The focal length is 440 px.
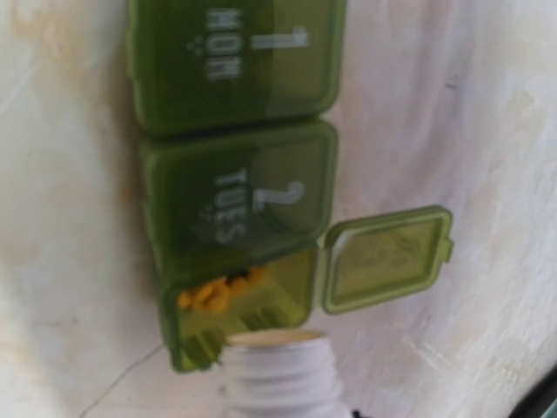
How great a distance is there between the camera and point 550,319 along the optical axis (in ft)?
1.072

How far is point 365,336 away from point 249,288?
76mm

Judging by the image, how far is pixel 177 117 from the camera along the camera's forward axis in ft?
0.233

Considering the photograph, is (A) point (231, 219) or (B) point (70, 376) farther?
(B) point (70, 376)

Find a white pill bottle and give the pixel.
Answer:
(277, 374)

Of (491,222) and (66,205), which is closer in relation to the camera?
(66,205)

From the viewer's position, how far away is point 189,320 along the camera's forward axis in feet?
0.369

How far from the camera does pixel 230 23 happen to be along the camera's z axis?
0.225 ft

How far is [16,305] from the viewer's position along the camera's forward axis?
3.70 inches

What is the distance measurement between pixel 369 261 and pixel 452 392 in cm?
20.0

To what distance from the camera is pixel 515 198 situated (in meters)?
0.200

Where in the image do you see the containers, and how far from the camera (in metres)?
(235, 174), 0.081 metres

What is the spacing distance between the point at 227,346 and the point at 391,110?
86mm

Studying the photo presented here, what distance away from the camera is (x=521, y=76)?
6.40 inches

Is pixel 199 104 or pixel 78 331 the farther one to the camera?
pixel 78 331

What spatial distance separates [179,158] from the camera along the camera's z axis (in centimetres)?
7.4

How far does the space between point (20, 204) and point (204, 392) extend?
0.087m

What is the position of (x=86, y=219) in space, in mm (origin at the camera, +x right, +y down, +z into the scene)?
(-42, 2, 95)

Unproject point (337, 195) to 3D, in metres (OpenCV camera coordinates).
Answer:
(0.019, -0.004, 0.133)
